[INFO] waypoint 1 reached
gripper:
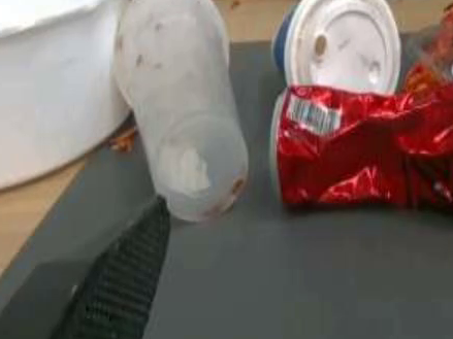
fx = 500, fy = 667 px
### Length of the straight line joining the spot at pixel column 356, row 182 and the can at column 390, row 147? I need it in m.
0.028 meters.

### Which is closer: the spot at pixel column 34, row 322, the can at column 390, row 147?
The spot at pixel column 34, row 322.

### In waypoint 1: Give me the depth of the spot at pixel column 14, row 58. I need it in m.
0.362 meters.

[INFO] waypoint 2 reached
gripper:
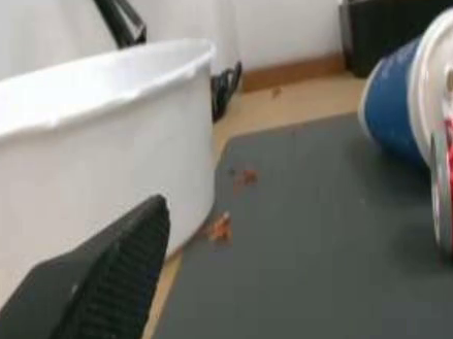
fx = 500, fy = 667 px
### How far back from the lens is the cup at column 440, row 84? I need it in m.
0.294 meters.

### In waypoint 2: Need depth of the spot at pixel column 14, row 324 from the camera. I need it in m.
0.090 meters.

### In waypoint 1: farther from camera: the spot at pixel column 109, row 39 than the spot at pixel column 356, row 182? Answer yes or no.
Yes.

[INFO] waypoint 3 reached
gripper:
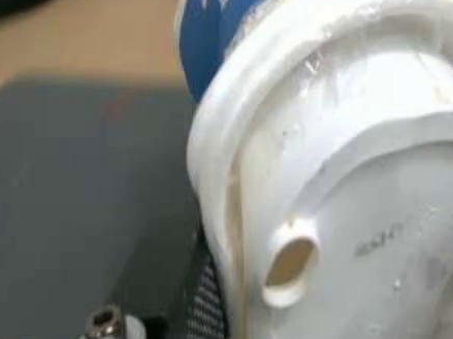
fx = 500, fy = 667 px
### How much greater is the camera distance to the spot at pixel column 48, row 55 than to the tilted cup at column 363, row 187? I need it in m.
0.256 meters.

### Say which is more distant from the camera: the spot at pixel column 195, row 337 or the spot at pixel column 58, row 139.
The spot at pixel column 58, row 139.

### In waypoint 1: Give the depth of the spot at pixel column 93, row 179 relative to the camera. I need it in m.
0.397 meters.

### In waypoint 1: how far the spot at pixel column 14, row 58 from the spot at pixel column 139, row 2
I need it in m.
0.089 meters.

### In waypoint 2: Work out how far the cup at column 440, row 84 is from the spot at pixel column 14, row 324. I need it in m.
0.270 meters.

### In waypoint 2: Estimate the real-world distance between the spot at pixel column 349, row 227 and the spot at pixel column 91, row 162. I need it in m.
0.158 meters.

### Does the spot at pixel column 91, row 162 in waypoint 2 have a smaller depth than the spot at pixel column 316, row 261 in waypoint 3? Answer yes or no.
No.

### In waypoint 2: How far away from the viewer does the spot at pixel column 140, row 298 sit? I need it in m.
0.112 meters.

